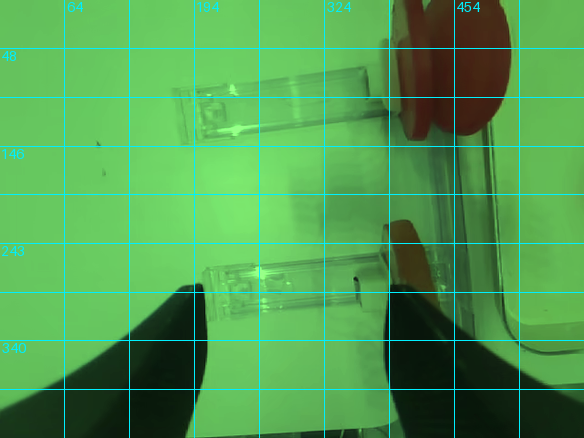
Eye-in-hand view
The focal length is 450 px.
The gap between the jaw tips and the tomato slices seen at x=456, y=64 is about 0.166 m.
